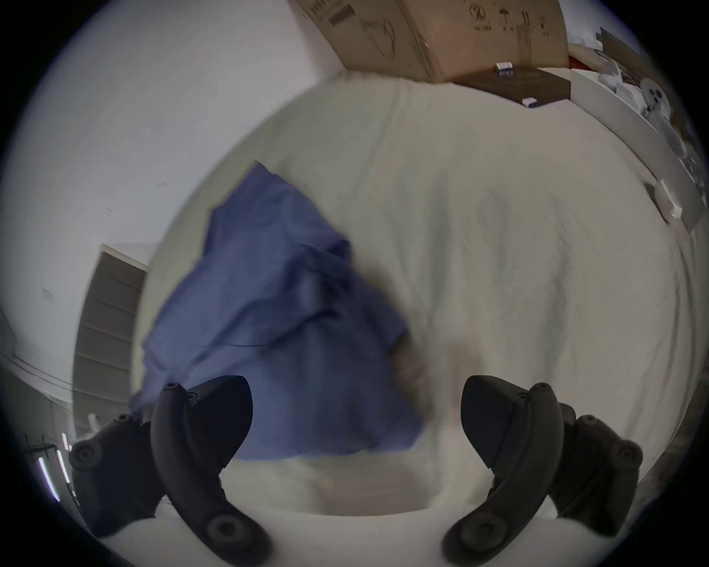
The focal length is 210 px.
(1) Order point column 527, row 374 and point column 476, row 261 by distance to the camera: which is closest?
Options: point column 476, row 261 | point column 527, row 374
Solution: point column 527, row 374
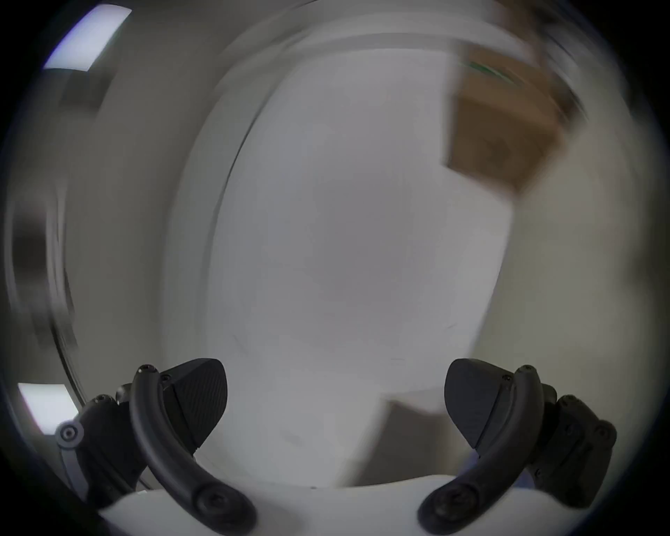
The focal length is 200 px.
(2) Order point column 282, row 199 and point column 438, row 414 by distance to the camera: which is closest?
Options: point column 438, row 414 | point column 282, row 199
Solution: point column 438, row 414
